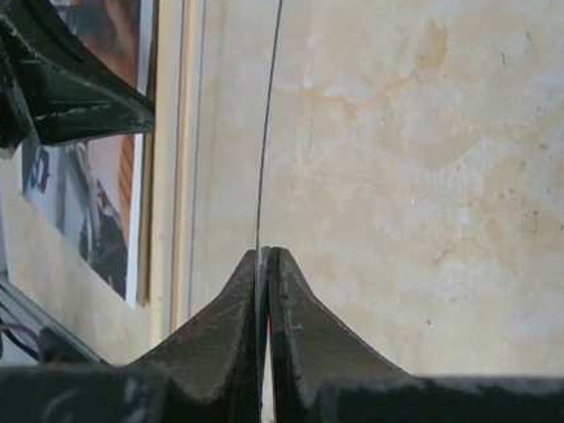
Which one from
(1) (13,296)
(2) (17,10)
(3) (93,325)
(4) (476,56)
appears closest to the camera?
(4) (476,56)

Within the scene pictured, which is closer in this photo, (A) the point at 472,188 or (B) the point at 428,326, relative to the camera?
(A) the point at 472,188

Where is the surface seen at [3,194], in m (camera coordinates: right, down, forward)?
(-0.370, -0.023, 0.739)

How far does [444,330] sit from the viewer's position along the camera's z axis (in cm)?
24.7

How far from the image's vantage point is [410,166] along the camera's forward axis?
24.6 cm

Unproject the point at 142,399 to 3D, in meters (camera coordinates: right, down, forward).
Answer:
(-0.008, 0.011, 0.033)

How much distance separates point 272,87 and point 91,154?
251 millimetres

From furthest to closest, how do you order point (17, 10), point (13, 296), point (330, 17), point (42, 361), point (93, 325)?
point (13, 296), point (42, 361), point (93, 325), point (17, 10), point (330, 17)

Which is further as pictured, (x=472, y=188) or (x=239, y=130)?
(x=239, y=130)

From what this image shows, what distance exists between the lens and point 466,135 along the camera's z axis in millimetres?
224

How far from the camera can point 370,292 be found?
27.7cm

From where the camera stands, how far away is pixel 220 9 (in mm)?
330

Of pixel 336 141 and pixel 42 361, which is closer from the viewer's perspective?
pixel 336 141

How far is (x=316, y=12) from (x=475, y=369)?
18.1 cm

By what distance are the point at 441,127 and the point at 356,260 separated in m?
0.082

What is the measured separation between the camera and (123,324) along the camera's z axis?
50.5 centimetres

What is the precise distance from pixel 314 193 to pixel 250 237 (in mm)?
66

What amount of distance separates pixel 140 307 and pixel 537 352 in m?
0.336

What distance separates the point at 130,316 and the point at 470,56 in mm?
377

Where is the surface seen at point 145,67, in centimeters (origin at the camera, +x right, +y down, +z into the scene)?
(-9.7, -10.3, 39.5)

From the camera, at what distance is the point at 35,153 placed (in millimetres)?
601

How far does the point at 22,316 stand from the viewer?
0.744 meters

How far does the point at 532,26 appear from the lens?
0.645 ft
